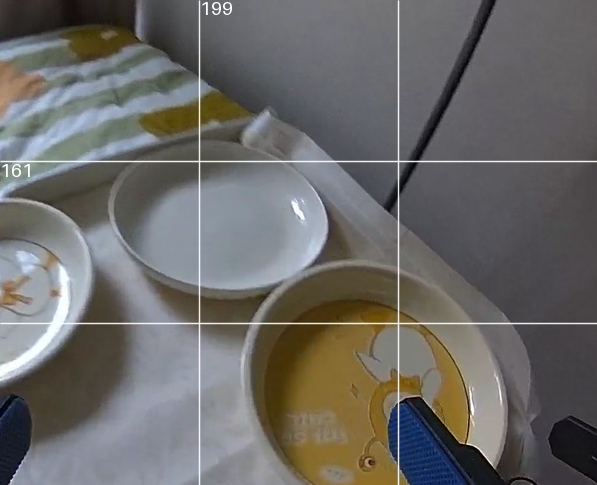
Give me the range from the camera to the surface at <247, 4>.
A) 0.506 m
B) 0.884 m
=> B
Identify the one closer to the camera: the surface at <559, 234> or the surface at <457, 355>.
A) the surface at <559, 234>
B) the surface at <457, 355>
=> B
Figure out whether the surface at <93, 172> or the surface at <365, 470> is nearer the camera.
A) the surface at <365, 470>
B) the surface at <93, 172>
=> A
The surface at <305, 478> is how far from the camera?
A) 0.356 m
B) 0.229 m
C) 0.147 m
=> B
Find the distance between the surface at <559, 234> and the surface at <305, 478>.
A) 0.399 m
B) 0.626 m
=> B
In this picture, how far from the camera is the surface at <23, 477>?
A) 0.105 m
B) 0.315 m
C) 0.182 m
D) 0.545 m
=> C
